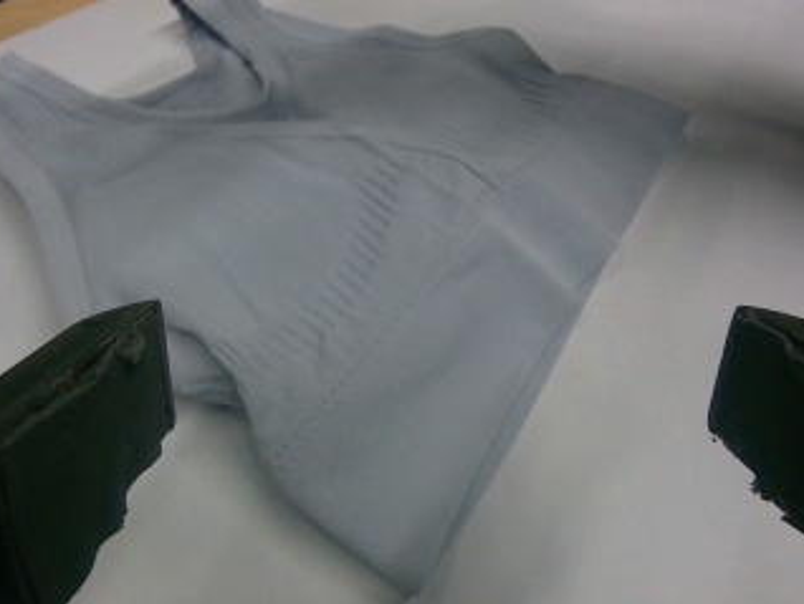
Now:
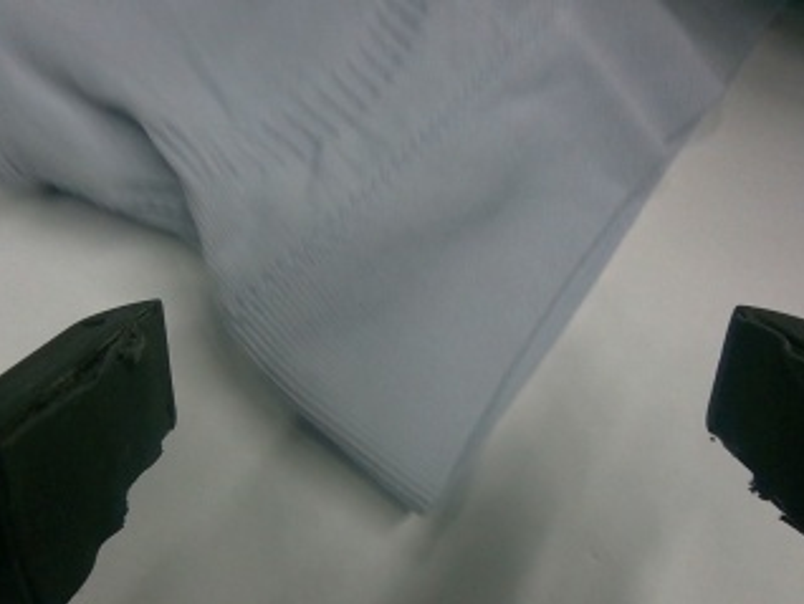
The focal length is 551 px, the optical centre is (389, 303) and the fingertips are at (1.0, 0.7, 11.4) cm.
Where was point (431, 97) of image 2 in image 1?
[396, 288]
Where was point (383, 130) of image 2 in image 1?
[365, 317]
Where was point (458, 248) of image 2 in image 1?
[427, 395]
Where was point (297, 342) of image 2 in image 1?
[319, 479]
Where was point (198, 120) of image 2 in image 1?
[240, 332]
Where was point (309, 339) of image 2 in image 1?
[327, 476]
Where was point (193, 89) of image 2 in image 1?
[234, 309]
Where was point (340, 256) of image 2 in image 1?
[343, 414]
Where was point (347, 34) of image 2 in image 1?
[335, 250]
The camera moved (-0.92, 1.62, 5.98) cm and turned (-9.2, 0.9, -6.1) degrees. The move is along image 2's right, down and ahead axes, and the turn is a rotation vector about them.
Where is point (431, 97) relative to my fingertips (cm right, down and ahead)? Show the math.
Match in image 1: (396, 288)
Lens distortion: small
Corrected for the turn = (396, 288) rotated by (9.2, -0.9, 6.1) degrees = (394, 199)
Parallax in y = 199 - 97 = 102 px
Pixels from centre = 199 - 303 = -104 px
Depth = (focal length · move down - pixels from centre · move ahead) / parallax = (551 · 1.62 - (-104) · 5.98) / 102 = (892.62 - (-621.92)) / 102 = 1514.54 / 102 = 14.8 cm
Right of the camera = (x - centre x) · depth / focal length = (431 - 389) · 14.8 / 551 = 1.1 cm
Down from the camera = (y - centre y) · depth / focal length = (97 - 303) · 14.8 / 551 = -5.5 cm
Offset = (right, down, depth) - fingertips = (1.1, -5.5, 14.8) - (1.0, 0.7, 11.4) = (0.1, -6.2, 3.4) cm
Between the fingers? no
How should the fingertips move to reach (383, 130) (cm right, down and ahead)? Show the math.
Match in image 1: (365, 317)
Lens distortion: small
Corrected for the turn = (365, 317) rotated by (9.2, -0.9, 6.1) degrees = (359, 225)
Parallax in y = 225 - 130 = 95 px
Pixels from centre = 225 - 303 = -78 px
Depth = (focal length · move down - pixels from centre · move ahead) / parallax = (551 · 1.62 - (-78) · 5.98) / 95 = (892.62 - (-466.44)) / 95 = 1359.06 / 95 = 14.3 cm
Right of the camera = (x - centre x) · depth / focal length = (383 - 389) · 14.3 / 551 = -0.2 cm
Down from the camera = (y - centre y) · depth / focal length = (130 - 303) · 14.3 / 551 = -4.5 cm
Offset = (right, down, depth) - fingertips = (-0.2, -4.5, 14.3) - (1.0, 0.7, 11.4) = (-1.2, -5.2, 2.9) cm
Between the fingers? no
